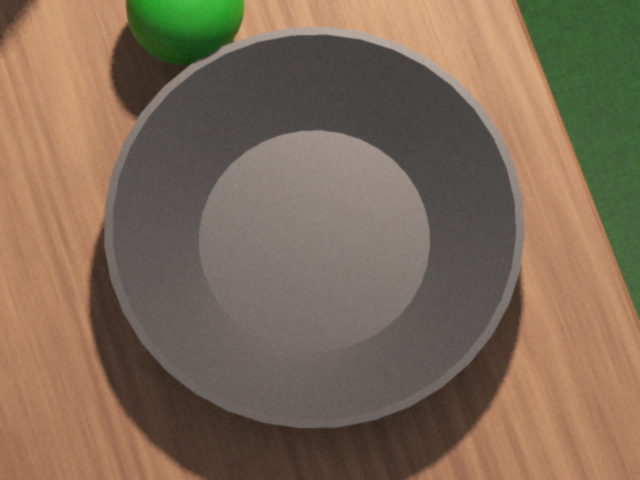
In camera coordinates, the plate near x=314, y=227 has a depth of 1.009 m.
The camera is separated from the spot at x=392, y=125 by 1.015 m.
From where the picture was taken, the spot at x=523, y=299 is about 1.005 m away.
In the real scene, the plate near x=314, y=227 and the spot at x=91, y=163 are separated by 0.085 m, point to point.
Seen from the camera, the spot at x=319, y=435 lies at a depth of 0.991 m.
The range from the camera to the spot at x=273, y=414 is 0.969 m.
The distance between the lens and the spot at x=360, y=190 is 1.013 m.
